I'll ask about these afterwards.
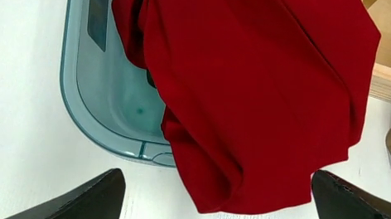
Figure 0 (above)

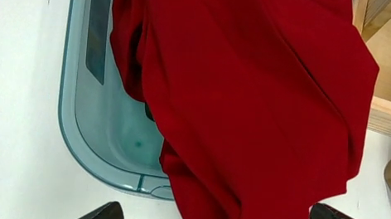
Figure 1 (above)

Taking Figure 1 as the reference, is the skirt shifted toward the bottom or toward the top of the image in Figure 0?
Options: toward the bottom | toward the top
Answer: toward the top
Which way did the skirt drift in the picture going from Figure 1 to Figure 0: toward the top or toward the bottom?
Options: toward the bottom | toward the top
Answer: toward the top
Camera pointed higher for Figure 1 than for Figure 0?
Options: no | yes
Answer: yes
